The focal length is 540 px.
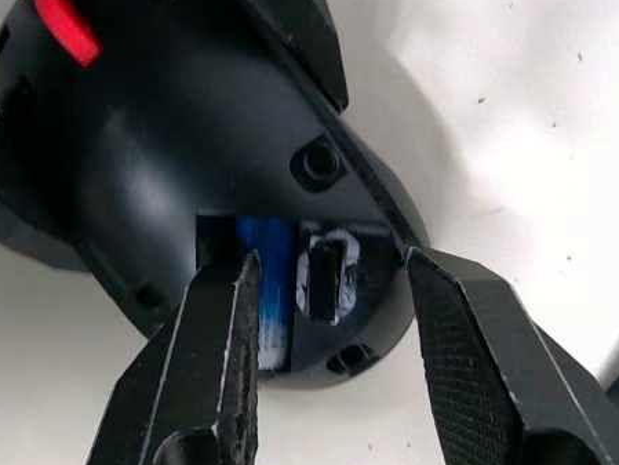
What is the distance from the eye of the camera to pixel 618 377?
0.118 metres

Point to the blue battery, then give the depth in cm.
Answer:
(268, 280), 10.5 cm

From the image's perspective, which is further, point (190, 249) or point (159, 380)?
point (190, 249)

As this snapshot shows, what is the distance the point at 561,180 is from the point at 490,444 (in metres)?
0.071

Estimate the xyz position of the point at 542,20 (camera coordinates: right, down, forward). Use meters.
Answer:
(0.048, -0.044, 0.112)

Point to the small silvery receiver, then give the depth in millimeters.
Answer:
(324, 280), 104 millimeters

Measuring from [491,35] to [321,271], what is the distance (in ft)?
0.199

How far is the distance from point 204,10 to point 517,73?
6.5 cm

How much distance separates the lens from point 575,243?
11.8 cm

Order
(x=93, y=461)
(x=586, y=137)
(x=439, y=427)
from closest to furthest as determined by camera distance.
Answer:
(x=93, y=461), (x=439, y=427), (x=586, y=137)

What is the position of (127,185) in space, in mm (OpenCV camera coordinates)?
(-35, -9, 100)

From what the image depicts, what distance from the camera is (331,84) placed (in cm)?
10.3

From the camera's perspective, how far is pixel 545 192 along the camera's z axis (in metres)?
0.117

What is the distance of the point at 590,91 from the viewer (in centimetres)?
11.3

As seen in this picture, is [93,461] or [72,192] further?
[72,192]

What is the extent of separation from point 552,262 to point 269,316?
0.205 feet

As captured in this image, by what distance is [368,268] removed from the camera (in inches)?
4.15

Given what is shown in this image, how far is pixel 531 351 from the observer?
0.218ft

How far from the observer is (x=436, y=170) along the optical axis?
0.388 feet
